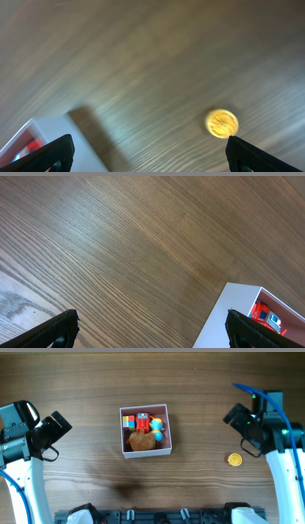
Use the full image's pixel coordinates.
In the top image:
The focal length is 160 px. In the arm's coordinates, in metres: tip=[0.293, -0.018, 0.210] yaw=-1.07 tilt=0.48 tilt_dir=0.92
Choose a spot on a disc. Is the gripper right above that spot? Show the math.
Disc: at (221, 122)
Going straight down, the gripper lands at: (174, 103)
Error right in the image ≈ 0.086 m
Error up in the image ≈ -0.030 m
Image right, in the arm's axes = (cos(yaw), sin(yaw)) = (cos(-1.07), sin(-1.07)) = (0.480, -0.877)
Image up, in the arm's axes = (-sin(yaw), cos(yaw)) = (0.877, 0.480)
Move = error right · image right + error up · image up = 0.086 · (0.480, -0.877) + (-0.030) · (0.877, 0.480) = (0.015, -0.090) m
Goal = tip + move = (0.293, -0.018) + (0.015, -0.090) = (0.308, -0.108) m
Length of the move = √(0.015² + (-0.090)²) = 0.091 m
Lined up (within 0.02 m)? 0.091 ≥ 0.02, so no
